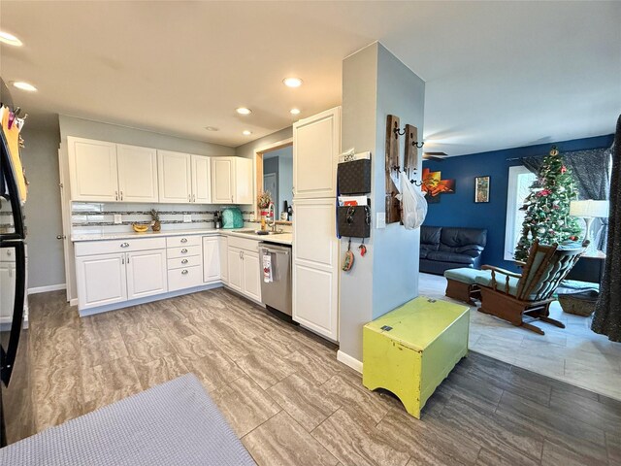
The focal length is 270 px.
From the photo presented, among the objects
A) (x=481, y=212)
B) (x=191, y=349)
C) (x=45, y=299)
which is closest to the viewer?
(x=191, y=349)

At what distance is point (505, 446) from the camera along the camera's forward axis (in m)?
1.43

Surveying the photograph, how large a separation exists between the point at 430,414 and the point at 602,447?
855 millimetres

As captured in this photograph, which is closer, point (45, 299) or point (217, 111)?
point (217, 111)

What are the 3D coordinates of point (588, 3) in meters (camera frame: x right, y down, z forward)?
(1.55, -1.28, 1.49)

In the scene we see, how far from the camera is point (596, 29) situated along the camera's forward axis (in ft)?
5.54

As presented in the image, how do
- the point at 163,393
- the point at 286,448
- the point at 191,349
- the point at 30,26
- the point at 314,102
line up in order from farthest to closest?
the point at 314,102 > the point at 191,349 > the point at 30,26 > the point at 286,448 > the point at 163,393

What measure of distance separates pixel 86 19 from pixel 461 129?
4.08 metres

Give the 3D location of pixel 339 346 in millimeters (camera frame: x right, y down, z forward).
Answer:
(252, 995, 2346)

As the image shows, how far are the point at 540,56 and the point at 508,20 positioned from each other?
62 centimetres

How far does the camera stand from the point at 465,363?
86.3 inches

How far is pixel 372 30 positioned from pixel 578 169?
4.49 metres

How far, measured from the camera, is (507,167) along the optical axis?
193 inches

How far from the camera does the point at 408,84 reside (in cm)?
216

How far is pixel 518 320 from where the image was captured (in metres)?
2.84

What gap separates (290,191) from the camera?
5.92 m

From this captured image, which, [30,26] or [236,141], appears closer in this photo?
[30,26]

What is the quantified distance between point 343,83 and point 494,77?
4.48 feet

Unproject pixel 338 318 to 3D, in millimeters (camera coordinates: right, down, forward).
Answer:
(237, 737, 2287)

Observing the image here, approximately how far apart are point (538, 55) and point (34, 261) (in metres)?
6.26

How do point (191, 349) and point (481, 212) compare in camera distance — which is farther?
point (481, 212)

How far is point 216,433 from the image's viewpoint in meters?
0.68

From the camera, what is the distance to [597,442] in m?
1.46
